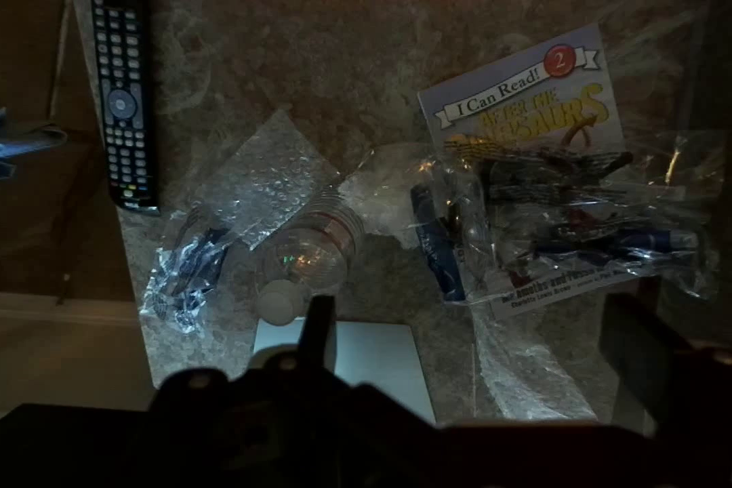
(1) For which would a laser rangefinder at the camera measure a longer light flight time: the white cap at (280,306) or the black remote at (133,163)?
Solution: The black remote
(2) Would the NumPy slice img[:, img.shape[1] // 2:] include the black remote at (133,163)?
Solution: No
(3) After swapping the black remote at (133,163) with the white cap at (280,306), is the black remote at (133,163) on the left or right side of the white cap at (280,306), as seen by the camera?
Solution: Right
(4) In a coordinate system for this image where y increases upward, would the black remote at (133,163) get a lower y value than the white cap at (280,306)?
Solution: No
